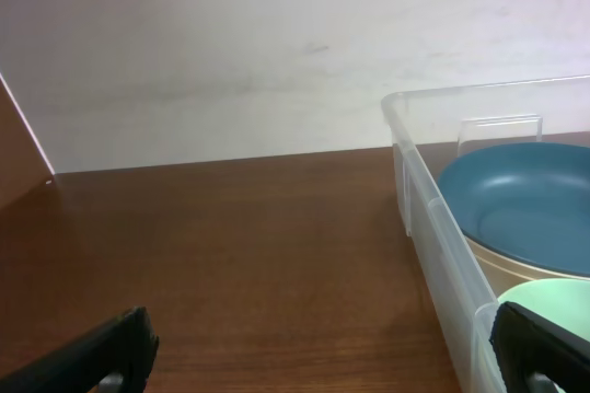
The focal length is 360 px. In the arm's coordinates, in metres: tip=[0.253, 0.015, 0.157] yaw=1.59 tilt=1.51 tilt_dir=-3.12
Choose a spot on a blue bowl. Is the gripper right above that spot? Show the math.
Blue bowl: pixel (563, 206)
Going straight down, the gripper lands: below the picture
Gap right in the picture ~ 0.232 m
Gap up in the picture ~ 0.245 m
Picture right, in the arm's axes = (cos(yaw), sin(yaw)) = (cos(1.59), sin(1.59)) = (-0.019, 1.000)
Picture up, in the arm's axes = (-sin(yaw), cos(yaw)) = (-1.000, -0.019)
Move = gap right * picture right + gap up * picture up = 0.232 * (-0.019, 1.000) + 0.245 * (-1.000, -0.019) = (-0.249, 0.227) m
Target = tip + move = (0.253, 0.015) + (-0.249, 0.227) = (0.004, 0.242) m
Length of the move = sqrt((-0.249)**2 + 0.227**2) = 0.337 m
Lined up (within 0.02 m)? 0.337 >= 0.02, so no
